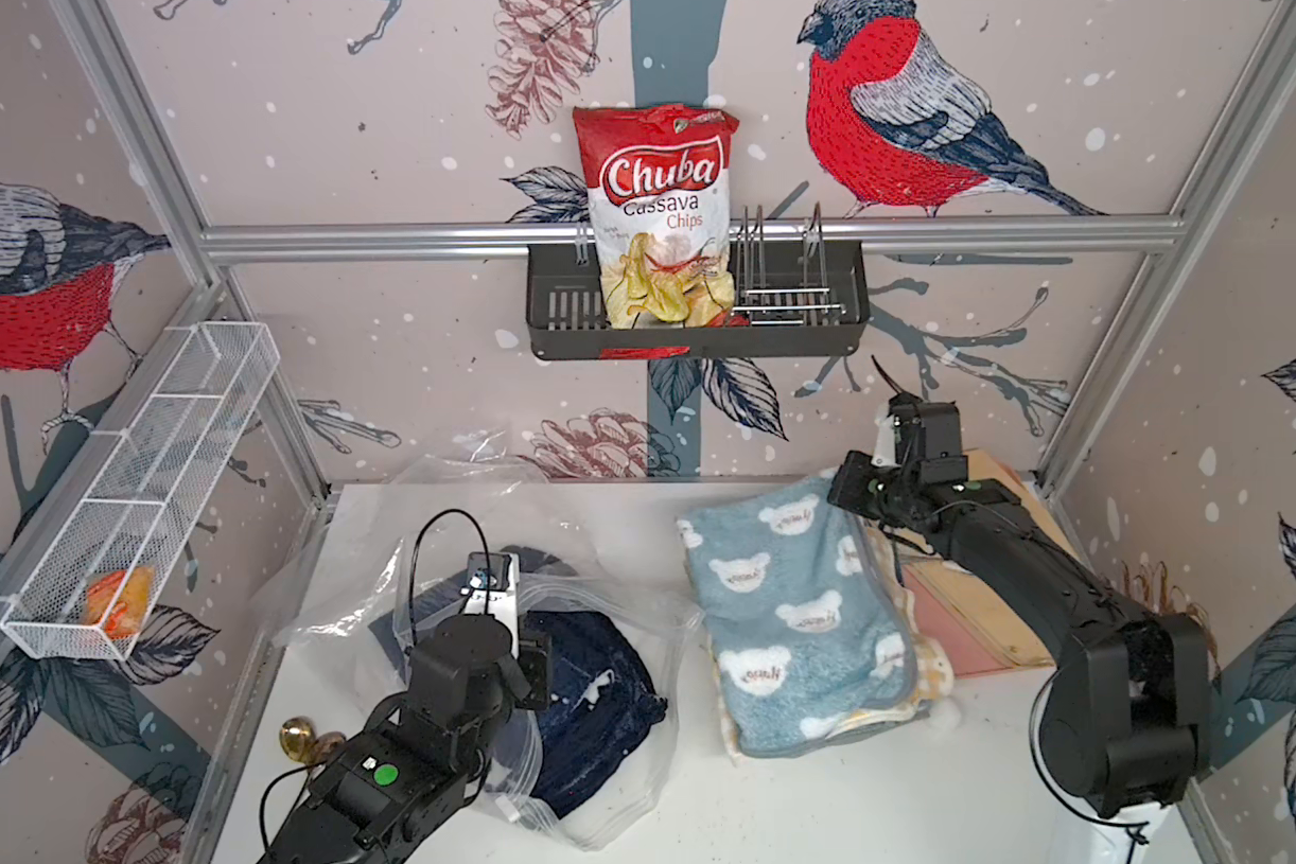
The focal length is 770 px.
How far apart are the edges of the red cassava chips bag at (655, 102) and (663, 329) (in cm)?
23.7
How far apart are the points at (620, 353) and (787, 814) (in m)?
0.571
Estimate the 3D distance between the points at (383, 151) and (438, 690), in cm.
69.3
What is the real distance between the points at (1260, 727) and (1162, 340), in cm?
50.1
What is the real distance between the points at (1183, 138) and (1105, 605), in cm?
66.4
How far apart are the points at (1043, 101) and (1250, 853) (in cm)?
89.3
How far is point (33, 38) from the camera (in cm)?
72.2
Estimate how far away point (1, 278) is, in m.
0.695
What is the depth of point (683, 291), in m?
0.891
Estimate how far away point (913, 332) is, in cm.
110.8
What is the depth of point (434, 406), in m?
1.178
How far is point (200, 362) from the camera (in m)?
0.920
